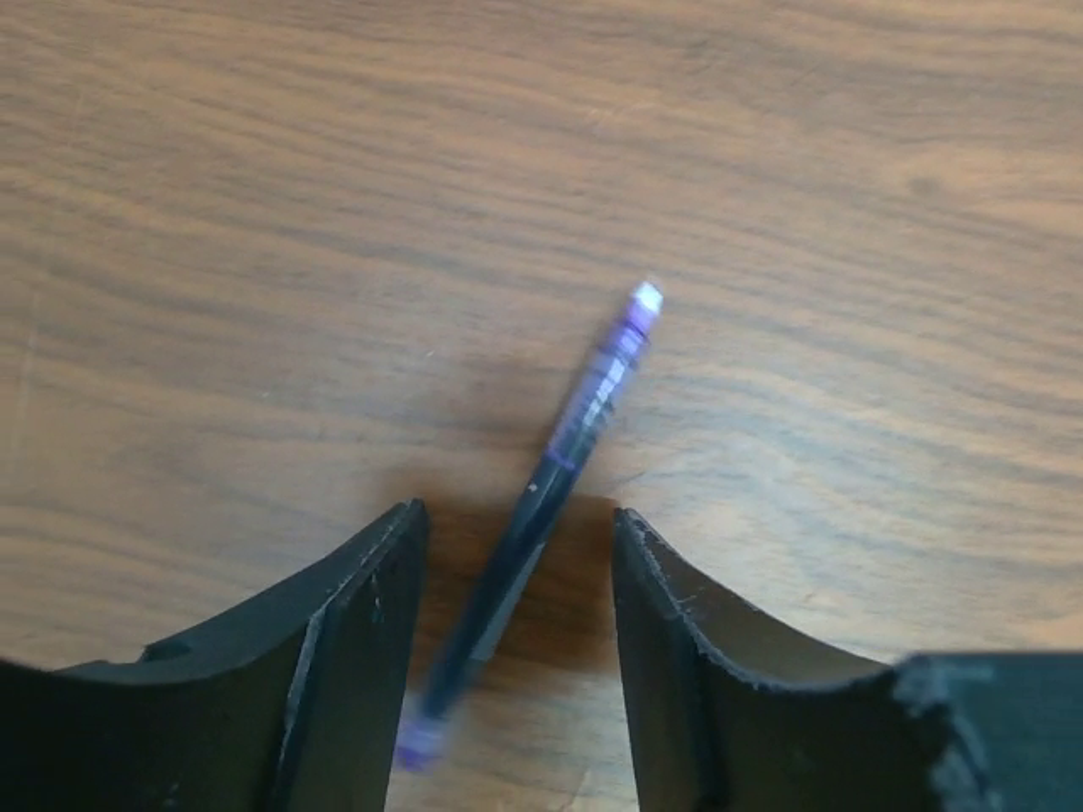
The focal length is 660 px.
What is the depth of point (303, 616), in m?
0.08
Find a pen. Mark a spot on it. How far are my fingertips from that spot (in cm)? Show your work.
Where the fingertips would meet: at (515, 520), depth: about 14.8 cm
Pen: at (467, 650), depth: about 15.0 cm
Ahead = object depth - fingertip depth = 15.0 - 14.8 = 0.2 cm
Right of the fingertips: about -1.1 cm
Down from the fingertips: about 3.0 cm
Straight-line distance = sqrt(ahead^2 + right^2 + down^2) = sqrt(0.2^2 + (-1.1)^2 + 3.0^2) = 3.2 cm
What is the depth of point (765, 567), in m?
0.15
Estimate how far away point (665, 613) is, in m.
0.09
